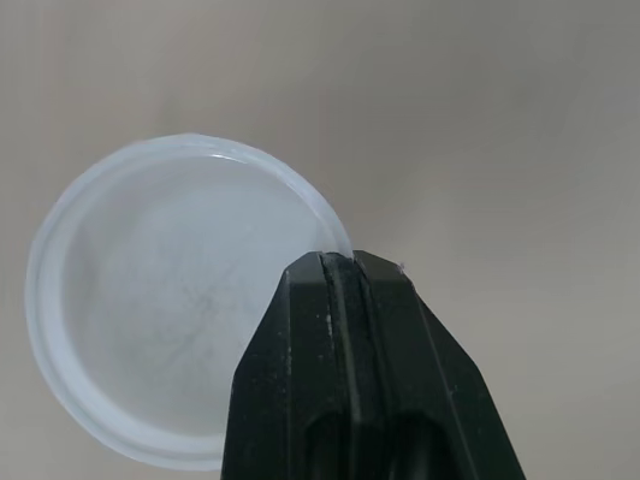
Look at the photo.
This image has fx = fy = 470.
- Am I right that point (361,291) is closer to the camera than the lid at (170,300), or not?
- yes
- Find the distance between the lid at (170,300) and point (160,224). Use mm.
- 18 millimeters
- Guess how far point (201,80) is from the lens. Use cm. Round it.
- 11 centimeters
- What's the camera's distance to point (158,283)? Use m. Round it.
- 0.11 meters
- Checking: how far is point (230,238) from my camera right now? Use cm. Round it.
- 11 centimeters
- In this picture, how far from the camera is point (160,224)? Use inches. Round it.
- 4 inches
